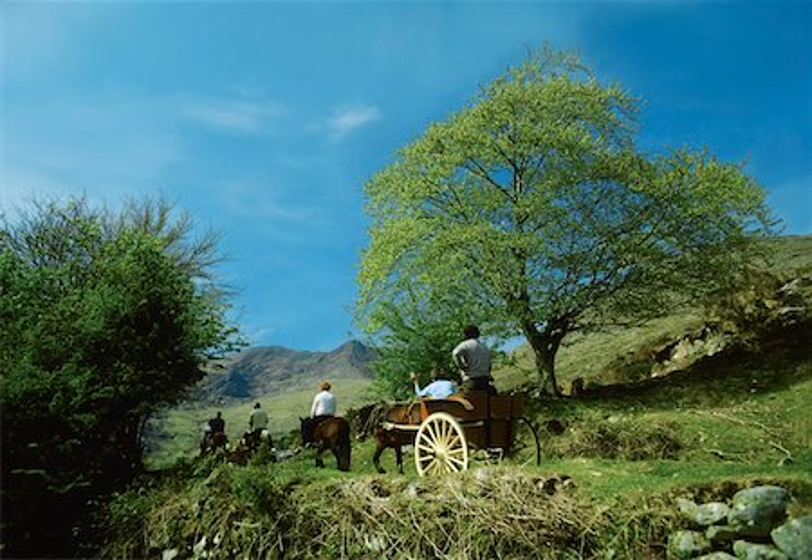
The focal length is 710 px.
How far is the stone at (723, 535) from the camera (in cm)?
820.3
